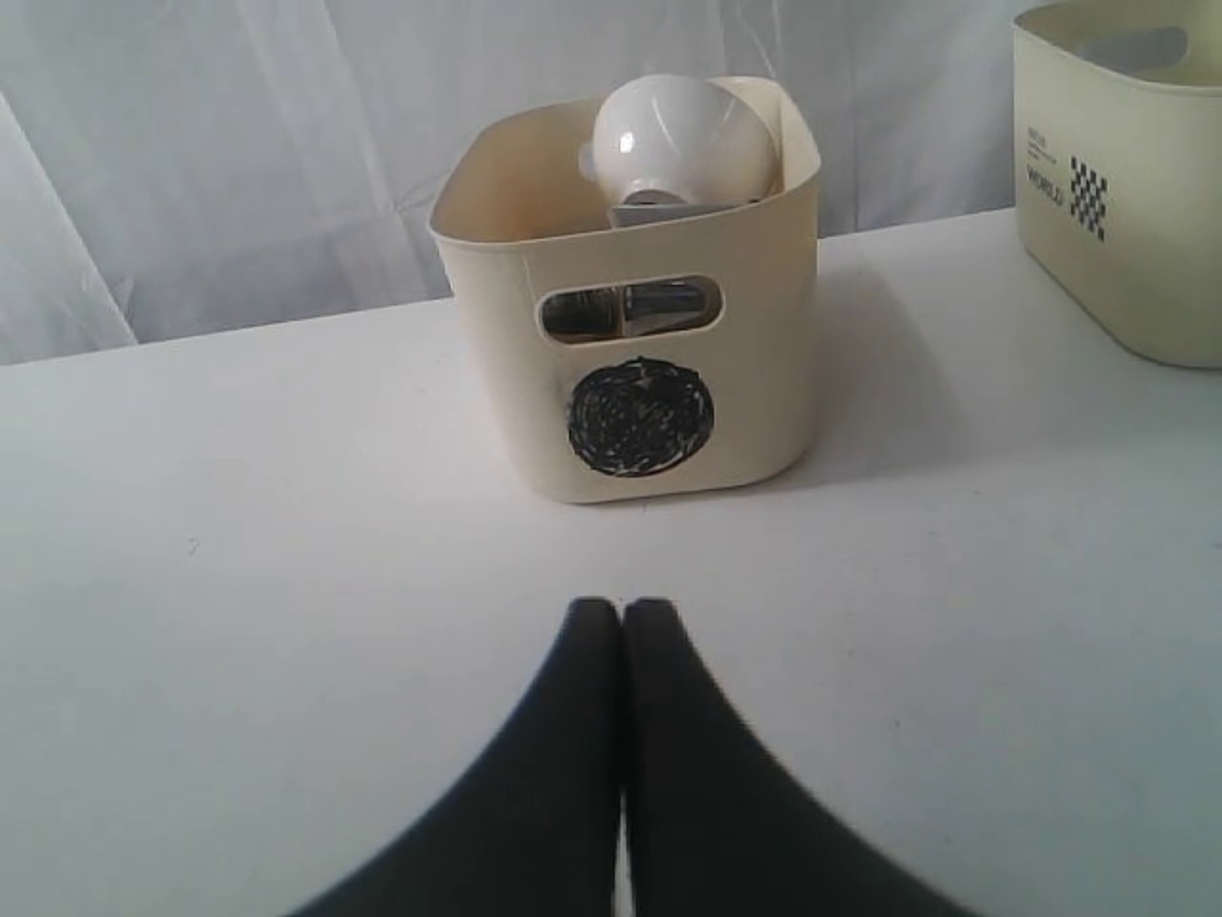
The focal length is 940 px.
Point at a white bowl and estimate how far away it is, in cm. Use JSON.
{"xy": [676, 138], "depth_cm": 50.7}
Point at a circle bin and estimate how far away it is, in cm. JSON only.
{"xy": [613, 411], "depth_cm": 42.2}
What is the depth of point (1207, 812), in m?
0.276
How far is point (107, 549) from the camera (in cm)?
50.3
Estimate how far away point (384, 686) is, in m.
0.377
